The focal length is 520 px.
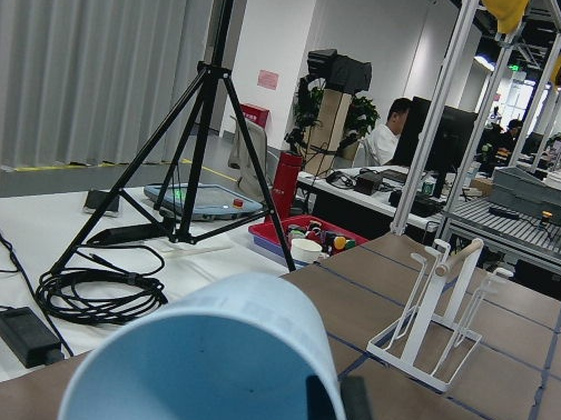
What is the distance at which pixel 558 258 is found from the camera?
168.5cm

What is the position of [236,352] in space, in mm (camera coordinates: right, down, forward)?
(-18, 60, 217)

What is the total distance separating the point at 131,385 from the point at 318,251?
0.99 metres

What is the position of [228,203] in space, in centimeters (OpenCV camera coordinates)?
(-14.9, -1.7, 149.6)

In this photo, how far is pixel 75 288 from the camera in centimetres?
91.3

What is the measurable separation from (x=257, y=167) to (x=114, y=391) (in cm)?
89.5

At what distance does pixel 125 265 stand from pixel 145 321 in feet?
3.05

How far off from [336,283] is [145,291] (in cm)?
36.6

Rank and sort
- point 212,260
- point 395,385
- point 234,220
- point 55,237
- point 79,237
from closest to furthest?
1. point 395,385
2. point 79,237
3. point 55,237
4. point 212,260
5. point 234,220

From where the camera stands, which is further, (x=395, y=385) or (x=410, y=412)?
(x=395, y=385)

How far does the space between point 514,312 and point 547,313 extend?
0.10 metres

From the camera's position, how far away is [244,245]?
1.32 m

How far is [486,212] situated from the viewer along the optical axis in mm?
2129

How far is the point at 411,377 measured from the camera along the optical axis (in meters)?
0.75

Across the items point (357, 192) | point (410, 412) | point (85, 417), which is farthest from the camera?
point (357, 192)

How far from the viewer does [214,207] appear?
142.6cm

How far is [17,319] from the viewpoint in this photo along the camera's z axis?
29.00 inches

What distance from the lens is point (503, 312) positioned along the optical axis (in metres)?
1.09

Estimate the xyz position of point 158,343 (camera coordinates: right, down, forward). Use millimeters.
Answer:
(-45, 50, 194)

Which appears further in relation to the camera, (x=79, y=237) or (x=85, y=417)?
(x=79, y=237)

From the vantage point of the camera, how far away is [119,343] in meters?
0.17

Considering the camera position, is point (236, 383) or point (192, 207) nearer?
point (236, 383)

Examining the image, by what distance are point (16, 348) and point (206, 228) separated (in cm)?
69.2
